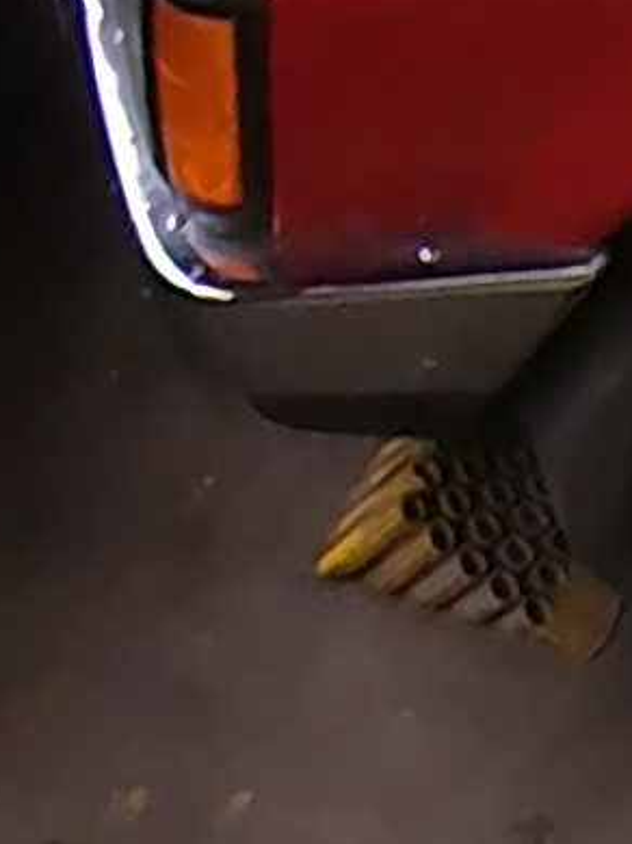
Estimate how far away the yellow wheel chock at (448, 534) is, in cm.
166.0
